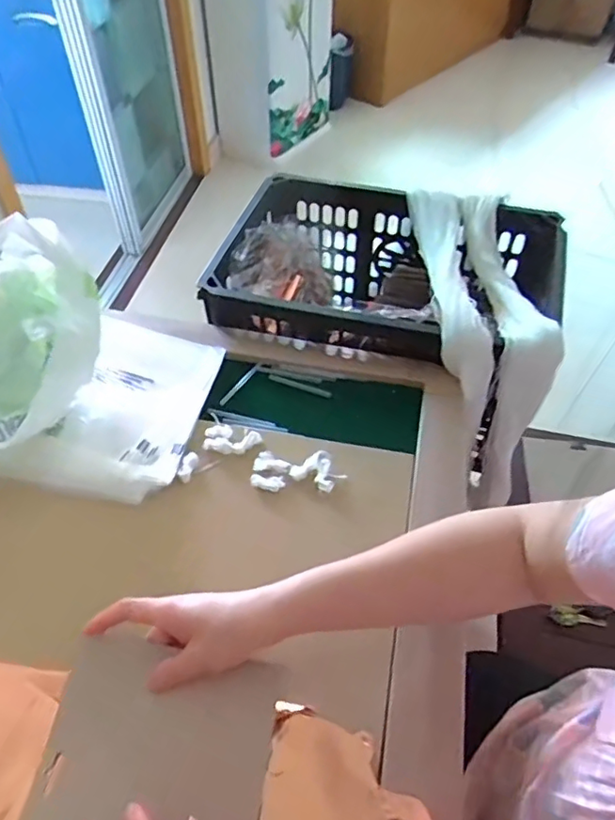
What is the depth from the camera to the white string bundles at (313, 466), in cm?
59.4
